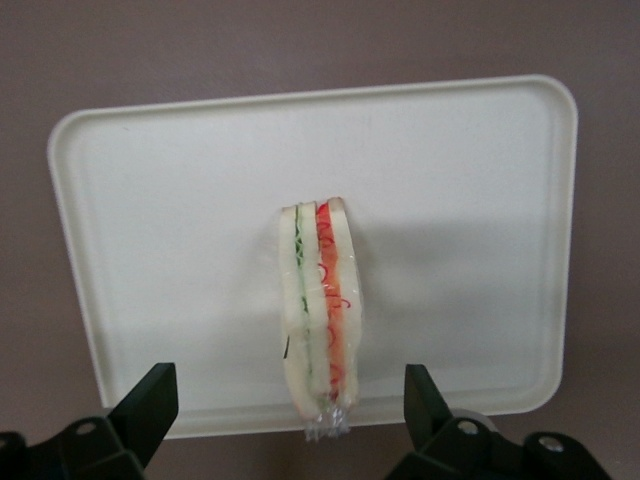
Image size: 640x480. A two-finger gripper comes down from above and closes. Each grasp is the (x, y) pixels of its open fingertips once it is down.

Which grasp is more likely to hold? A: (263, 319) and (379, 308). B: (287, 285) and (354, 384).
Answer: A

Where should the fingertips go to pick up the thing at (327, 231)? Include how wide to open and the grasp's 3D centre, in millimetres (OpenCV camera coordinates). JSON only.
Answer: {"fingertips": [[266, 317], [377, 307]], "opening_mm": 73, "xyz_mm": [-1, 44, 254]}

